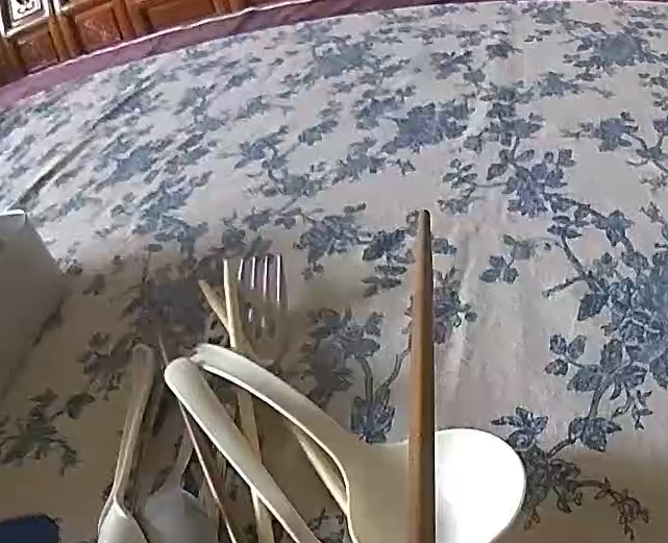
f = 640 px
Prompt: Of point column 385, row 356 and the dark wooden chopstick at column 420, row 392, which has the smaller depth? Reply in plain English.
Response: The dark wooden chopstick at column 420, row 392 is closer to the camera.

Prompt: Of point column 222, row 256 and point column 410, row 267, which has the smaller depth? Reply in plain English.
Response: Point column 410, row 267 is closer to the camera.

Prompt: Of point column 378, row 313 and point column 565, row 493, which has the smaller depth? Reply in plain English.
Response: Point column 565, row 493 is closer to the camera.

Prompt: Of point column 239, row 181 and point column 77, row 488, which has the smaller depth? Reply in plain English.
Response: Point column 77, row 488 is closer to the camera.

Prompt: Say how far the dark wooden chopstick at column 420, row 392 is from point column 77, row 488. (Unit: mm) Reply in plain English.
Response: Roughly 178 mm in a straight line.

